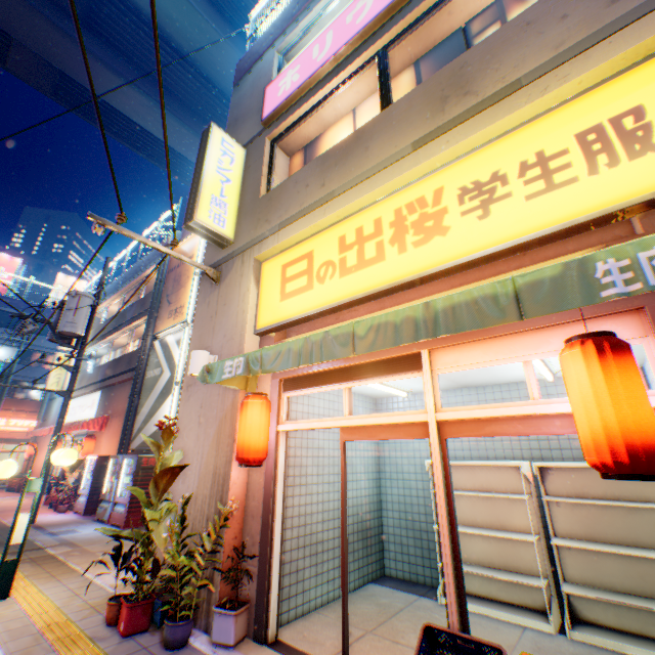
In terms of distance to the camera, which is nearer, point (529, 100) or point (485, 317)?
point (485, 317)

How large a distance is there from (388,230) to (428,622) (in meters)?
3.97

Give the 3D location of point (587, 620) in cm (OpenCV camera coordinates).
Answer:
(336, 378, 422)

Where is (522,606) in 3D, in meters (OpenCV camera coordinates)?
(2.77, 3.96, 4.65)

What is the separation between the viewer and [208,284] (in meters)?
6.79

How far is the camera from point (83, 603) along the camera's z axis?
4.84 metres

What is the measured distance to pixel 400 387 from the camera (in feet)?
20.0

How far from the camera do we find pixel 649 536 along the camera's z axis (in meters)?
4.09

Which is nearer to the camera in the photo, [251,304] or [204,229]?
[251,304]

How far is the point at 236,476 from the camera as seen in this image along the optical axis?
15.3 ft

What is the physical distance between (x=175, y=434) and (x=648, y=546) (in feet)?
21.6

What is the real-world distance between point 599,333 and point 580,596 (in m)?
4.23

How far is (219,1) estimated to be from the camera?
1838 cm

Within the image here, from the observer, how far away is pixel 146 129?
2398 cm

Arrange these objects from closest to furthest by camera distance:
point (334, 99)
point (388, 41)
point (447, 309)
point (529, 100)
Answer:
point (447, 309), point (529, 100), point (388, 41), point (334, 99)

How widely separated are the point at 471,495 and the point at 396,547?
1839 mm

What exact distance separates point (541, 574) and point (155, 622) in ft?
17.4

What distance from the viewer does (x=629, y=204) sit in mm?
2650

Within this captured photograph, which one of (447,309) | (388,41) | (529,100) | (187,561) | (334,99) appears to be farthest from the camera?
(334,99)

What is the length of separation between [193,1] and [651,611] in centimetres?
2712

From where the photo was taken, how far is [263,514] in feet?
14.4

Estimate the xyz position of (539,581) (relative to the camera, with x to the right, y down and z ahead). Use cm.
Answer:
(286, 343, 442)

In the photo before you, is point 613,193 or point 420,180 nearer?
point 613,193
